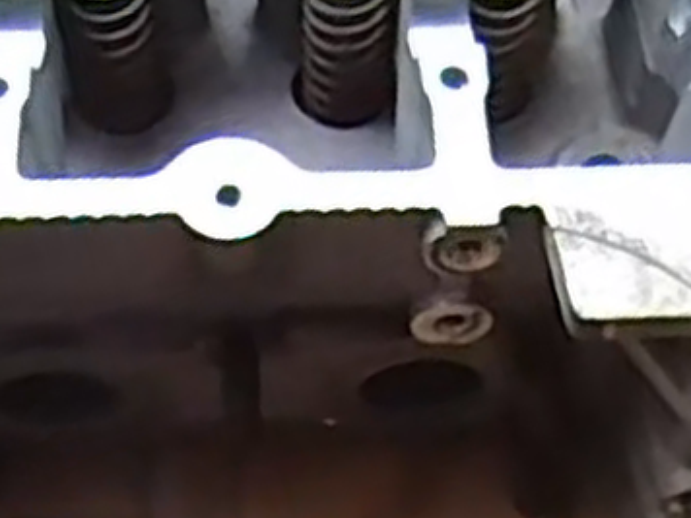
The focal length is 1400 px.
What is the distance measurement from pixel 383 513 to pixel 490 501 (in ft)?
0.098

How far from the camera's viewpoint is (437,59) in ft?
0.994

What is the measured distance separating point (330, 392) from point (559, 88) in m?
0.103

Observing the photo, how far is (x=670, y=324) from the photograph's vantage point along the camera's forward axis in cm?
27.3

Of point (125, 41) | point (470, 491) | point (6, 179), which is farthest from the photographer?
point (470, 491)

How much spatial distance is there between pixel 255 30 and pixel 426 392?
109 millimetres

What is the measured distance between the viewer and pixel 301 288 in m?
0.309

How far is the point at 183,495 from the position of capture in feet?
1.278

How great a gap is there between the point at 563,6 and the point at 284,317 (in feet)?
0.411

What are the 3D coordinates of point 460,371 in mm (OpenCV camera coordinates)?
(31, 30, 370)

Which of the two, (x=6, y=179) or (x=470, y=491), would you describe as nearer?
(x=6, y=179)

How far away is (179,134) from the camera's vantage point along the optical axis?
0.369 metres

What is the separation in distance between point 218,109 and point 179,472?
0.103 metres

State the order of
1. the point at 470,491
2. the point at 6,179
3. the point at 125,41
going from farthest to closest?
the point at 470,491
the point at 125,41
the point at 6,179

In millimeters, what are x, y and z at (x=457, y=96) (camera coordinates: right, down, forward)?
(23, -34, 297)

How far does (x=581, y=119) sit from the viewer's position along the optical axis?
0.375 meters

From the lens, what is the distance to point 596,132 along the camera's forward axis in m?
0.371

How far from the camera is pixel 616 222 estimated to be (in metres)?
0.280

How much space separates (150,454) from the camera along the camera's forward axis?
39.5cm

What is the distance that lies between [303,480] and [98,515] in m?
0.058

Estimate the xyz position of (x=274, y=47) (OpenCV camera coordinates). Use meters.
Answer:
(-0.019, -0.057, 0.383)
